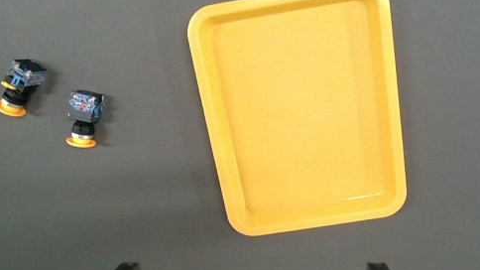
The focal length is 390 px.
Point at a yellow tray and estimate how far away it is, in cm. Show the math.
Location: (298, 106)
Endpoints: (206, 123), (398, 94)
Span in the image = sqrt((398 - 206)^2 + (123 - 94)^2) = 194 px
Physical span ≈ 26.5 cm
Depth = focal length * physical span / span in the image = 390 * 26.5 / 194 = 53.3 cm
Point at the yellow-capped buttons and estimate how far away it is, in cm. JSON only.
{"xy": [19, 85], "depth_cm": 52.7}
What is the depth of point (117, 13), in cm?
53.0
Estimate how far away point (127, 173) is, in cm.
59.0
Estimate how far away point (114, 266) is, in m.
0.632
